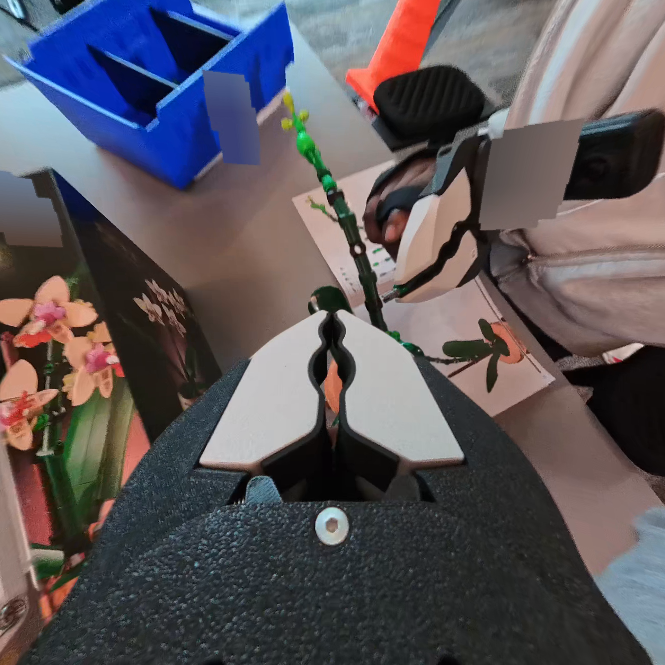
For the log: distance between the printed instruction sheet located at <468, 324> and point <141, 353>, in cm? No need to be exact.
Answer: 36 cm
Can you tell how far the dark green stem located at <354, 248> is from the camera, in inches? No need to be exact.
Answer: 6 in
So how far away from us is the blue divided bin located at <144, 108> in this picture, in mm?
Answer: 427 mm
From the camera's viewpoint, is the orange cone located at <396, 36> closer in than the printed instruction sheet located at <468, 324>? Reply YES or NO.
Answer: NO
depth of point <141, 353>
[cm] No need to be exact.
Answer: 18 cm
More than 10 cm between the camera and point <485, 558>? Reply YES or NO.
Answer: NO
